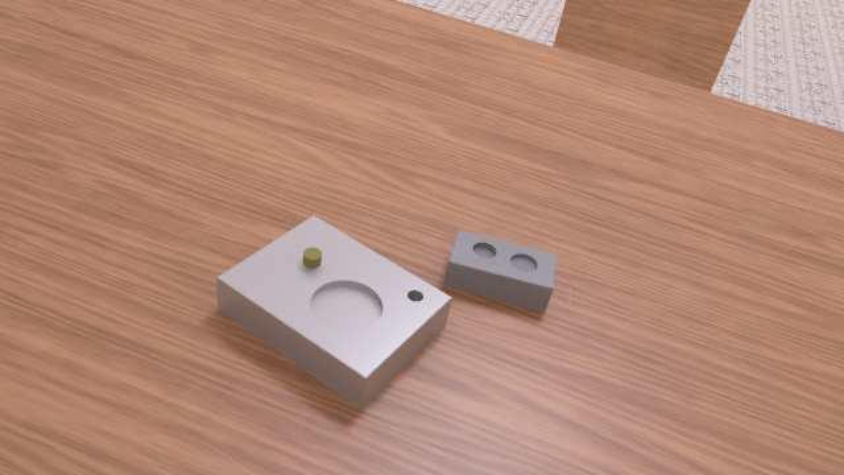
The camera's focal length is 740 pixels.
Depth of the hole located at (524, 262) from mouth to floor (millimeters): 3
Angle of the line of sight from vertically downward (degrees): 51
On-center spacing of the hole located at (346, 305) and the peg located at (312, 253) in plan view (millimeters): 38
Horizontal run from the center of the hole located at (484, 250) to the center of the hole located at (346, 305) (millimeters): 103
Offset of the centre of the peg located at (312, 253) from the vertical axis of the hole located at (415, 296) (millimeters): 61
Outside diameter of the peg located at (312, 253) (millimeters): 10
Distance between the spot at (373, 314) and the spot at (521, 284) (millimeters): 96
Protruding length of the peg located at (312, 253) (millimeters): 6
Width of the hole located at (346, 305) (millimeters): 39
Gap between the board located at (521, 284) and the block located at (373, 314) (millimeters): 28
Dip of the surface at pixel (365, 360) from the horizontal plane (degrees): 0
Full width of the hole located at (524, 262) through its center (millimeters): 17
